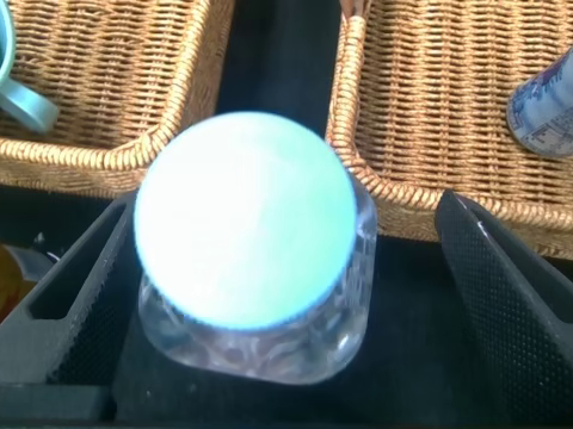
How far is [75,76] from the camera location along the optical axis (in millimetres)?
243

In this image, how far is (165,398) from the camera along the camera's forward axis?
20.7 centimetres

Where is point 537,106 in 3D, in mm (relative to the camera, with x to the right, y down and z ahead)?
(133, -57, 211)

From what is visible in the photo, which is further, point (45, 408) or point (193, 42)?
point (193, 42)

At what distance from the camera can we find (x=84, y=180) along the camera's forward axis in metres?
0.206

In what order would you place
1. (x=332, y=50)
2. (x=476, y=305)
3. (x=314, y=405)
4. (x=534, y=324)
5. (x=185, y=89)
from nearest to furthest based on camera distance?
1. (x=534, y=324)
2. (x=476, y=305)
3. (x=185, y=89)
4. (x=314, y=405)
5. (x=332, y=50)

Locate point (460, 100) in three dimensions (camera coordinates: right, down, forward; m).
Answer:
(0.107, -0.070, 0.244)

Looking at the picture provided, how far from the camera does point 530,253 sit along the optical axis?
9.8 centimetres

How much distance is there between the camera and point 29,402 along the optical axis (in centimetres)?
6.1

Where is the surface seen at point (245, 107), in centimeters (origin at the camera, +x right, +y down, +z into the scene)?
(-2.7, -6.8, 24.7)

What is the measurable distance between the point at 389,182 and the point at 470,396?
0.131 m

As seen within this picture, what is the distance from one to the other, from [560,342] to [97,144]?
23.9cm

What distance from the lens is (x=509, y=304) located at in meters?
0.091

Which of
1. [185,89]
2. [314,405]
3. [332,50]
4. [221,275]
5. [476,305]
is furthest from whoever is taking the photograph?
[332,50]

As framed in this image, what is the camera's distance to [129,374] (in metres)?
0.209

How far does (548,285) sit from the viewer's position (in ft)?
0.297

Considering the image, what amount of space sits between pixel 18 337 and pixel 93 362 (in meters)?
0.016

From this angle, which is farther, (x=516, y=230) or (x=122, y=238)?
(x=516, y=230)

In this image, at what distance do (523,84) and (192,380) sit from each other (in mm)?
252

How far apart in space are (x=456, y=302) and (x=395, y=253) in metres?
0.042

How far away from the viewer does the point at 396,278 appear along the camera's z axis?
0.223 metres

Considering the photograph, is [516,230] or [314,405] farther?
[314,405]

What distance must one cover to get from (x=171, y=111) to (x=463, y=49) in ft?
0.632
